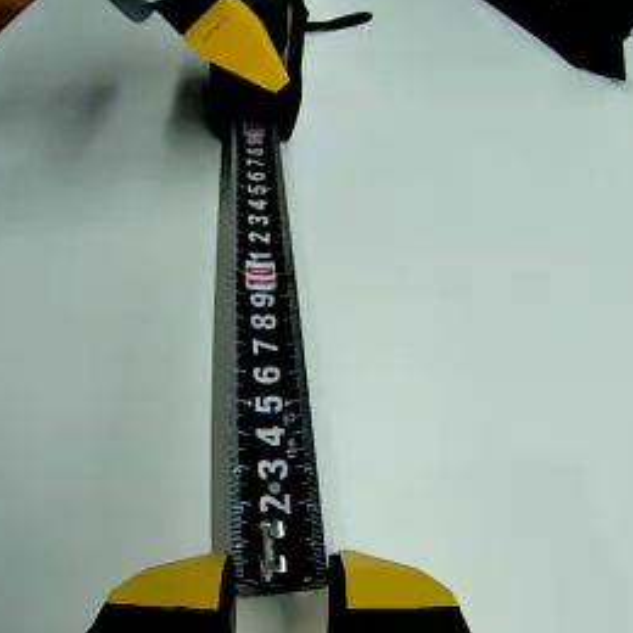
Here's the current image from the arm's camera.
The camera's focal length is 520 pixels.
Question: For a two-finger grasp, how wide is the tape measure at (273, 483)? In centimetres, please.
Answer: Maybe 2.5 cm.

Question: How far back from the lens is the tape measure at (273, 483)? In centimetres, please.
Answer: I'd say 12.4 cm.

